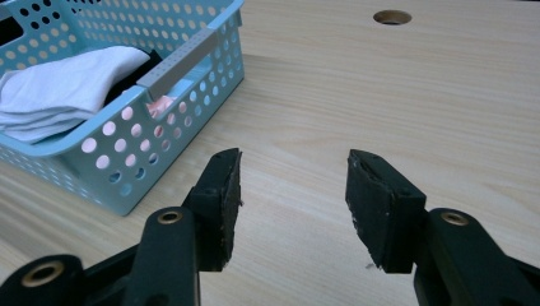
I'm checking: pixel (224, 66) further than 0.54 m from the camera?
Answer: No
